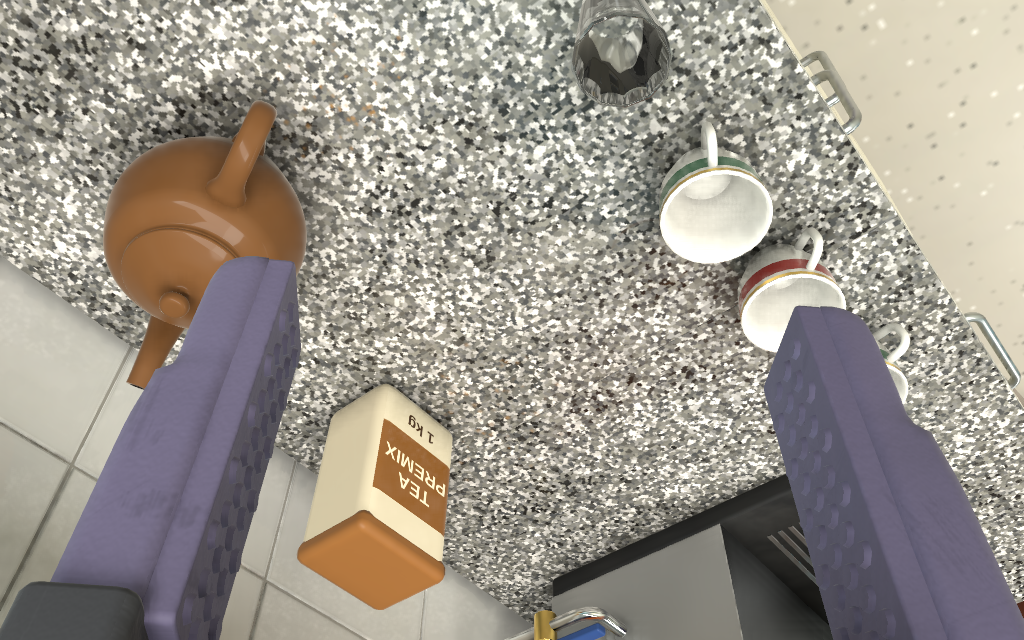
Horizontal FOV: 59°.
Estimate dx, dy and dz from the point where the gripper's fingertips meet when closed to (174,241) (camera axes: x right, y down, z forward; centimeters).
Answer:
(-22.6, -5.2, 46.4)

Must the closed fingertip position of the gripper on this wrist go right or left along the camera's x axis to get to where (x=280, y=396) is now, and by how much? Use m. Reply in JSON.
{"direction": "left", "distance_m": 0.035}

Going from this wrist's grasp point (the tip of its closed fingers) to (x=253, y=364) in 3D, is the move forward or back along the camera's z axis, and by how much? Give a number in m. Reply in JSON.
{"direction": "back", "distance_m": 0.024}

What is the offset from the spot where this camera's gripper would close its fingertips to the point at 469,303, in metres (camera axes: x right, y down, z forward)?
(-0.041, -0.015, 0.652)

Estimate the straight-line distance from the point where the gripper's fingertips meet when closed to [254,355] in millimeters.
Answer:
42

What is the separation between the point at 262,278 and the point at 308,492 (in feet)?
2.783

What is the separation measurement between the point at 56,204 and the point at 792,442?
28.74 inches

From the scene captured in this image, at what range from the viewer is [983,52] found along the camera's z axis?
1545 mm

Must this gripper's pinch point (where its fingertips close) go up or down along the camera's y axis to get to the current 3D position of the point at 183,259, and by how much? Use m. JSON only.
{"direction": "up", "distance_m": 0.041}

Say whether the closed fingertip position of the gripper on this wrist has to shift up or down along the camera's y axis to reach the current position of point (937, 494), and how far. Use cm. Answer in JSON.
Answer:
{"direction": "down", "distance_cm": 1.8}

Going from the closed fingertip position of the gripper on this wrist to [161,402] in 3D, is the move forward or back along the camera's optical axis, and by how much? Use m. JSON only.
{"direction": "back", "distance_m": 0.031}

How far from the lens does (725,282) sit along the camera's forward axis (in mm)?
763

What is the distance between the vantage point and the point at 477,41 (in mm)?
630

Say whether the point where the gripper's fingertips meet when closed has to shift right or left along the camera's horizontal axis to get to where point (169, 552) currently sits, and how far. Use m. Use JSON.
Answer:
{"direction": "left", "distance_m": 0.037}

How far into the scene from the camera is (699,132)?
673 millimetres

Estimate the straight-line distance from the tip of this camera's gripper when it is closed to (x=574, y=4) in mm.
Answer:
529

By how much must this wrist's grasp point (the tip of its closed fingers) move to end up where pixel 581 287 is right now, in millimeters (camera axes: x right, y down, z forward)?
(55, -29, 639)

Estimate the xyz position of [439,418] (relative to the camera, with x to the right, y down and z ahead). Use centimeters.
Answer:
(-7.0, 9.5, 87.4)

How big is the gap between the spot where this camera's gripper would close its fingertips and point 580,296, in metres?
0.648

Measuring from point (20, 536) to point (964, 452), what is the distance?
0.842m
